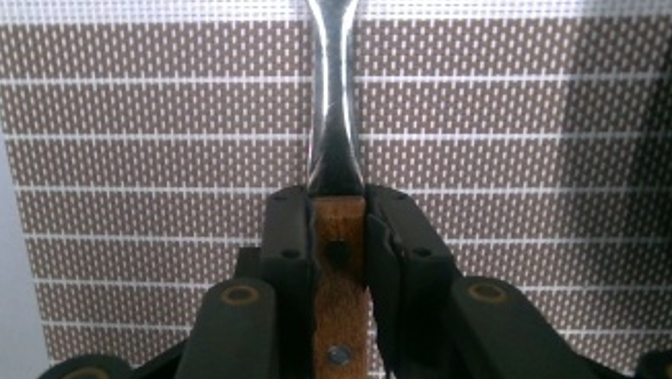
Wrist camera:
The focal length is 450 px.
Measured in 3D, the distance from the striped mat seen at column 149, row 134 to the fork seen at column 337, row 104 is 4.5 cm.
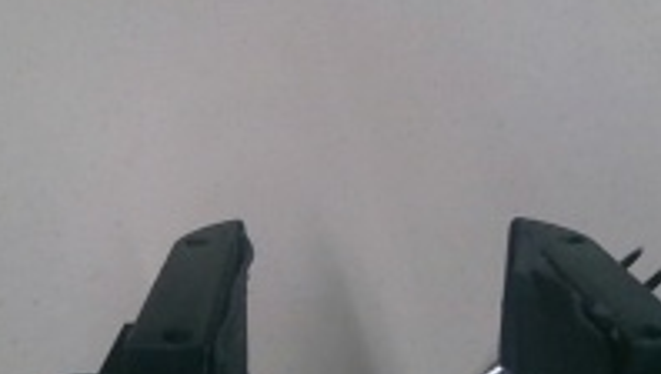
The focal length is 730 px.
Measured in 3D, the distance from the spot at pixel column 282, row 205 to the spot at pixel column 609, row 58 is 8.5 cm.
